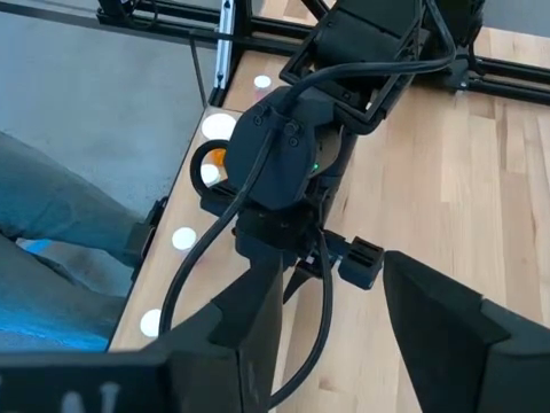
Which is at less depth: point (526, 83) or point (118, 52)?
Point (526, 83).
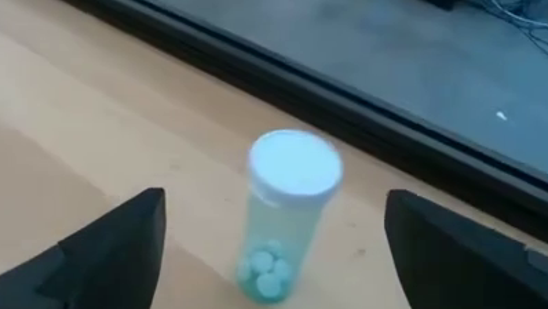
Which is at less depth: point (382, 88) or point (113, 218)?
Point (113, 218).
